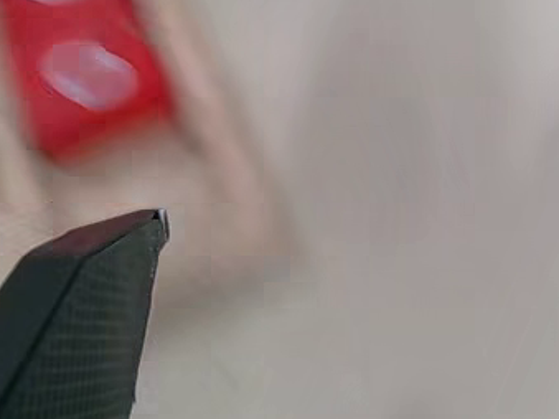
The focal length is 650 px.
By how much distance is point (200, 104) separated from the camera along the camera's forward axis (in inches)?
6.66

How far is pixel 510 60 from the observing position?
0.175 meters

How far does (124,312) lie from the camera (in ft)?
0.291

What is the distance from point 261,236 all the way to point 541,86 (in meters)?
0.087

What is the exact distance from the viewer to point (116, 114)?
6.14 inches

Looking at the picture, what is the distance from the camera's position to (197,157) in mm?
165

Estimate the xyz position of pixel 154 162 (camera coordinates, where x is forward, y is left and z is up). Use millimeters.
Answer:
(164, 30, 12)

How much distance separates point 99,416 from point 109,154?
0.310 feet

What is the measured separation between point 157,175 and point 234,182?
0.061ft

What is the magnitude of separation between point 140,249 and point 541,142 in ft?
0.376

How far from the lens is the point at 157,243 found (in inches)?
4.16

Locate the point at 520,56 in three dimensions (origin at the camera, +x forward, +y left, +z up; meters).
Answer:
(0.175, -0.068, 0.043)

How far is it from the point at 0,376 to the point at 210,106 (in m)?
0.114

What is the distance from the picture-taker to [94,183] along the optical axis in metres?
0.161

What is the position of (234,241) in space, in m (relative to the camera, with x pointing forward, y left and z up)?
(0.159, 0.010, -0.008)

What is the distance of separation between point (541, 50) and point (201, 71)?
0.094 metres

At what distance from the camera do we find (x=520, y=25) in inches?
7.04

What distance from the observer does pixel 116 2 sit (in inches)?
6.49
